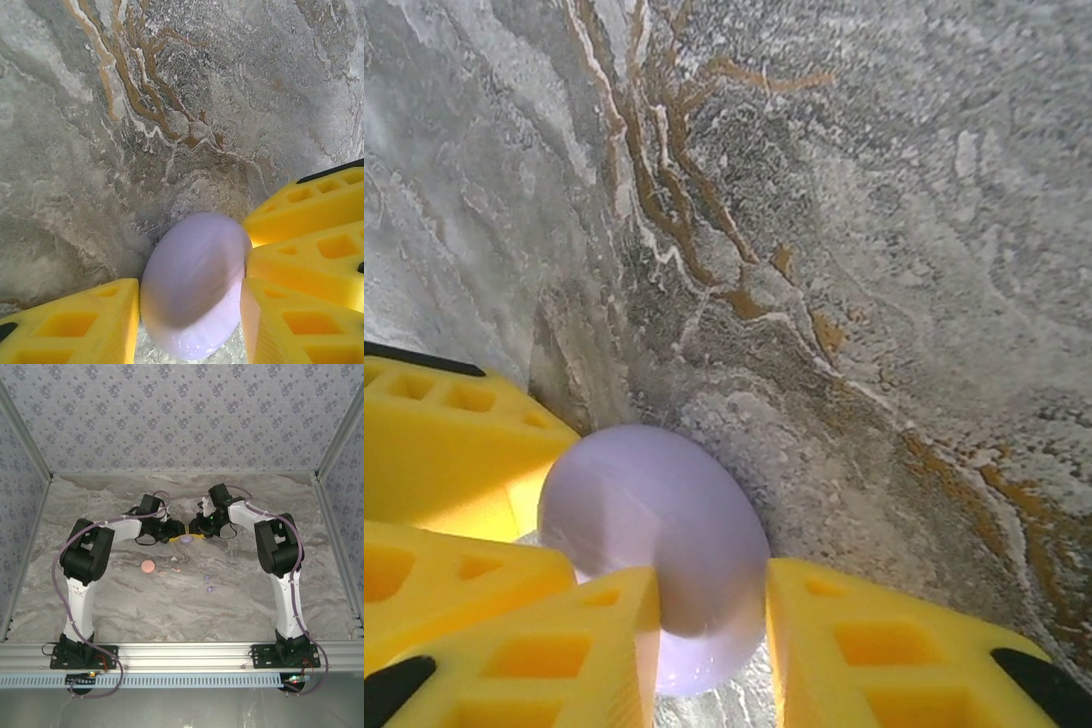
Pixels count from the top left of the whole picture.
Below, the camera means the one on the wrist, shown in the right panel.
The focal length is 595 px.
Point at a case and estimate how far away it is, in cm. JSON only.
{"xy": [649, 516], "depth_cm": 9.6}
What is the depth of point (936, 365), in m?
0.076
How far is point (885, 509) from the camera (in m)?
0.086
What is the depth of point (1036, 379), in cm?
6.8
